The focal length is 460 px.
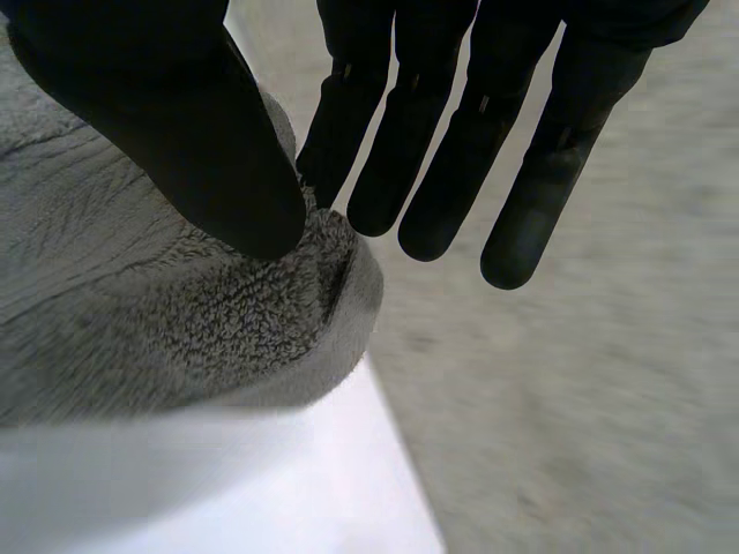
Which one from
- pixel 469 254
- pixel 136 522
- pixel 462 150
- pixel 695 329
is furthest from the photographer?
pixel 469 254

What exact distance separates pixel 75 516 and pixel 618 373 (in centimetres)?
46.2

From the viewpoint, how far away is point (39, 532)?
0.195 metres

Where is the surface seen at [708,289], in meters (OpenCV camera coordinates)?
(0.329, 0.015, 0.432)

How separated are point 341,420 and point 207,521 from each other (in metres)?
0.194

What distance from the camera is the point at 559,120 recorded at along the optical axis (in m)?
0.114

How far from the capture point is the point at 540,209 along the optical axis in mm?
116

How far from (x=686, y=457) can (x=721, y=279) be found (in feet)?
0.563

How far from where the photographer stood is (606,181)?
48.1cm

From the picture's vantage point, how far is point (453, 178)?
5.11 inches

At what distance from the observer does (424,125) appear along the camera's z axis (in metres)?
0.132

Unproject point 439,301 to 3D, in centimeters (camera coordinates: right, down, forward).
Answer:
(8.8, 3.4, 54.7)

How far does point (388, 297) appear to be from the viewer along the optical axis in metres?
0.576

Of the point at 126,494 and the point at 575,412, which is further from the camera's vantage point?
the point at 575,412

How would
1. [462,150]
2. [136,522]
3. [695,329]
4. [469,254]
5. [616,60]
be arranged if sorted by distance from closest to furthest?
[616,60] → [462,150] → [136,522] → [695,329] → [469,254]

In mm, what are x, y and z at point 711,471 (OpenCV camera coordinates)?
(319, 183, 415)

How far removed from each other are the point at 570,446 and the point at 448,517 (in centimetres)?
16.0

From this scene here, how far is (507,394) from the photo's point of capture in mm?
501

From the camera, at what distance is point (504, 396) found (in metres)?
0.502

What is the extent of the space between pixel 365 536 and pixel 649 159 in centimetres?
45.9

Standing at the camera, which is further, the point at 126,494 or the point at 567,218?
the point at 567,218

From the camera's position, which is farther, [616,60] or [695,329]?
[695,329]

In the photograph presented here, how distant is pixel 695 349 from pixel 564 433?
0.491 ft
